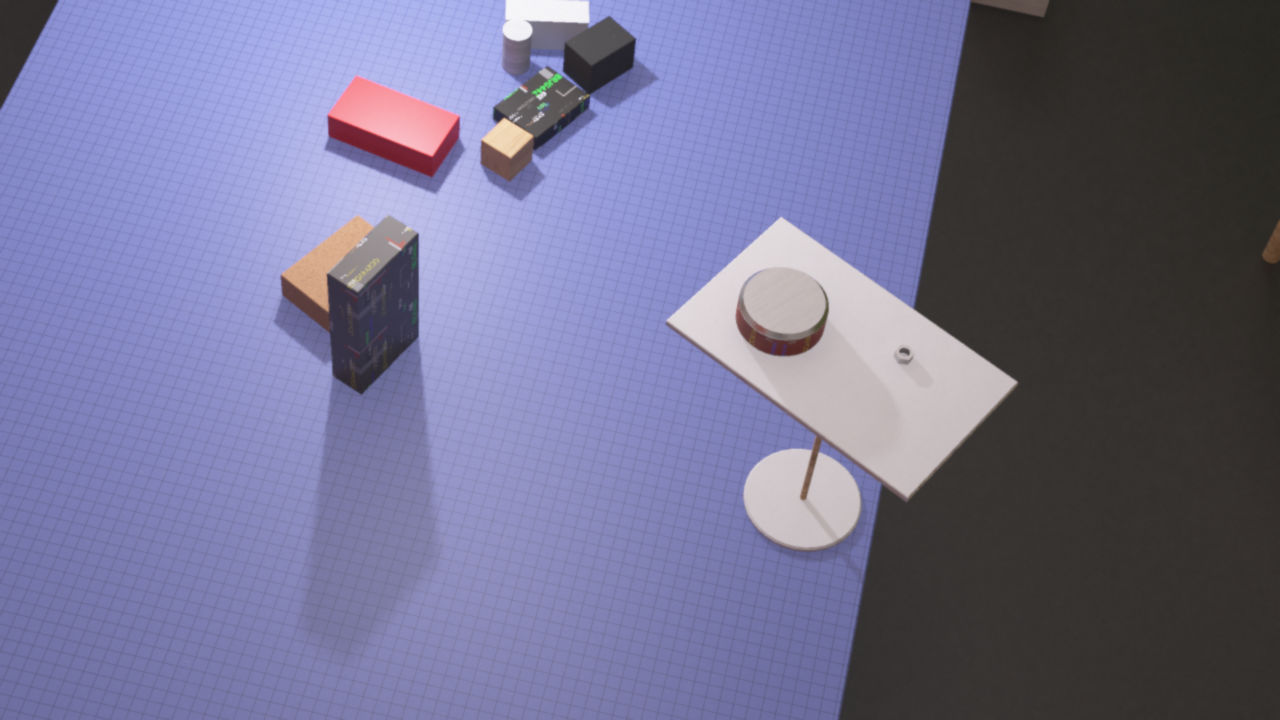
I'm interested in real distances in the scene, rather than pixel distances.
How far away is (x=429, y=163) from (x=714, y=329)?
0.545 metres

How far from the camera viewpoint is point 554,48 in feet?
8.604

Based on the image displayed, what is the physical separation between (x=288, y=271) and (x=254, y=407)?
0.518 feet

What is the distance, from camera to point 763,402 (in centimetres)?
235.2

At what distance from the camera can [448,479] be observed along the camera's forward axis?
7.430 ft

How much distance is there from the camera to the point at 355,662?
2.136 meters

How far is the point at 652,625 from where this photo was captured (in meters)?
2.185

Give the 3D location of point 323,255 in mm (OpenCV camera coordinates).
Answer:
(-341, -112, 2372)

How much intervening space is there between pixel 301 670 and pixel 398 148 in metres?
0.646

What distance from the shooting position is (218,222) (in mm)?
2434

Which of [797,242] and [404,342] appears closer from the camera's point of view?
[797,242]

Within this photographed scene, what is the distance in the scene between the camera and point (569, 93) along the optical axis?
2.555 meters

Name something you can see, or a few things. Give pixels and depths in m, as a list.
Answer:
- box [543,105]: 2.541 m
- nut [906,351]: 2.067 m

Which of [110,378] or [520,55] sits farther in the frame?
[520,55]

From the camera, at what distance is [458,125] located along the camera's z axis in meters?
2.512

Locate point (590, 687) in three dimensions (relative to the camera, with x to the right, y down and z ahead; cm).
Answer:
(-4.8, 31.8, 214.0)

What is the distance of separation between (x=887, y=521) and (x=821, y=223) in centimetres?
84.4

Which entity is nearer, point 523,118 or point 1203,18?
point 523,118
